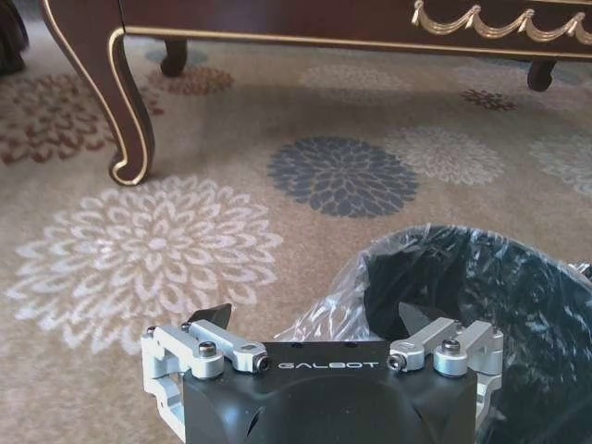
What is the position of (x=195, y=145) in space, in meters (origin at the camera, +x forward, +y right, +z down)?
(0.950, -0.266, -0.213)

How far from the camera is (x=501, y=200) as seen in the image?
87.9 cm

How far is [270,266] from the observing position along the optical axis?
0.65 metres

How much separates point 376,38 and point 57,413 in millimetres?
756

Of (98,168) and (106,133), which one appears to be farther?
(106,133)

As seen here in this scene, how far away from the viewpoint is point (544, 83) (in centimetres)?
155.0

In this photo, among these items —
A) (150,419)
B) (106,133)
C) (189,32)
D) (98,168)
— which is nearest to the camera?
(150,419)

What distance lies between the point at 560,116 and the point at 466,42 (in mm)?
924

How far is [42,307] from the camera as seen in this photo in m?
0.54

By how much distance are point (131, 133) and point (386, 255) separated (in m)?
0.61

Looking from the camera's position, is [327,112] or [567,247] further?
[327,112]

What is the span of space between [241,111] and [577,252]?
3.095 ft

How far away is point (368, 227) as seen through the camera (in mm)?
759

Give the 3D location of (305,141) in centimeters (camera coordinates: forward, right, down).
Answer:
(102.2, 2.3, -24.2)

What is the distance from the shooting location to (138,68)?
1335 mm

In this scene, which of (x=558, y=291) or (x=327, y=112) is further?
(x=327, y=112)

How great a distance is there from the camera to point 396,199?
2.772 feet

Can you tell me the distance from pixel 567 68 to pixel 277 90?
1639mm

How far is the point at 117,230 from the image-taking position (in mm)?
683

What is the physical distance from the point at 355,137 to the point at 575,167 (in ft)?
2.10

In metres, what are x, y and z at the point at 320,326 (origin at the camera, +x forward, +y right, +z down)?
(0.272, 0.017, 0.074)

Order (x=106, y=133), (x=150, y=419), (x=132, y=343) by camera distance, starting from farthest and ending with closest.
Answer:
(x=106, y=133) > (x=132, y=343) > (x=150, y=419)

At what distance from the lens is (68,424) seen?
1.403 ft
